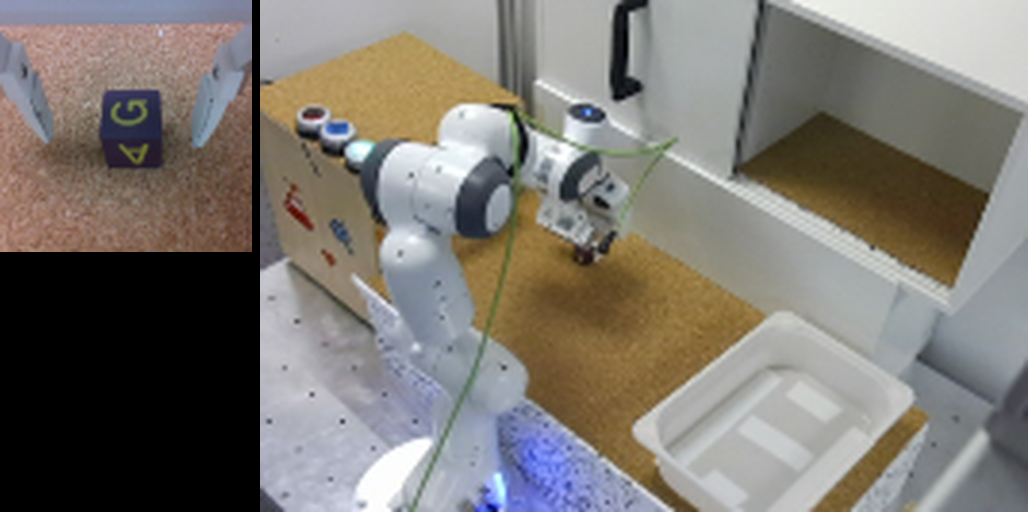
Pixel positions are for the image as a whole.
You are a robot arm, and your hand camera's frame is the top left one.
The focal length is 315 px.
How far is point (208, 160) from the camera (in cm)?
21.4
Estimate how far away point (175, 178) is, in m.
0.208
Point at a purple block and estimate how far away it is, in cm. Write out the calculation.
Position in the image: (130, 130)
Endpoints: (100, 129), (160, 129)
Size in the image = 160 − 100 = 60 px
True size ≈ 3.3 cm
Distance = focal length × true size ÷ size in the image = 315 × 3.3 ÷ 60 = 17.3 cm
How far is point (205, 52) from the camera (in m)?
0.263
